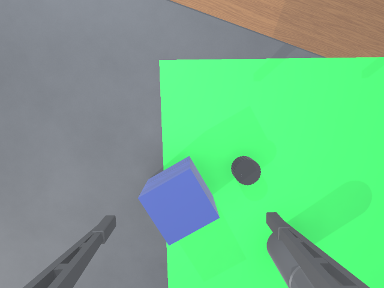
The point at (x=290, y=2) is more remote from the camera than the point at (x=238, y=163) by 70.6 centimeters.
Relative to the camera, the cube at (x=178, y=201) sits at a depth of 17.7 centimeters.
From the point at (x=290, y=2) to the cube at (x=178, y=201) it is 106.9 centimeters.
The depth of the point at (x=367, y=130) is 22.3 centimeters.
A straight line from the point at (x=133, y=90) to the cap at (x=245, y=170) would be 13.4 centimeters long.
